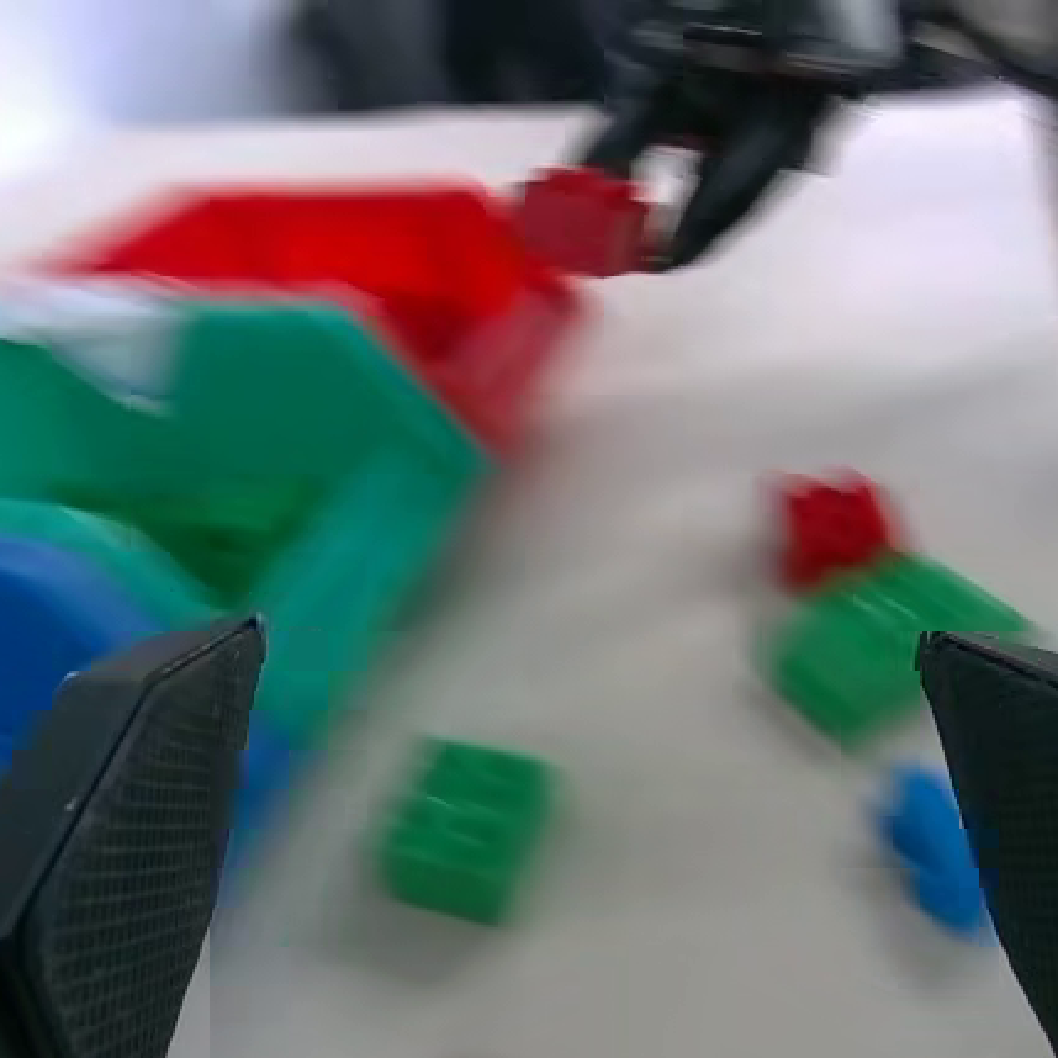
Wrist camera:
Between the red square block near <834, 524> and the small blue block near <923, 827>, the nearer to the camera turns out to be the small blue block.
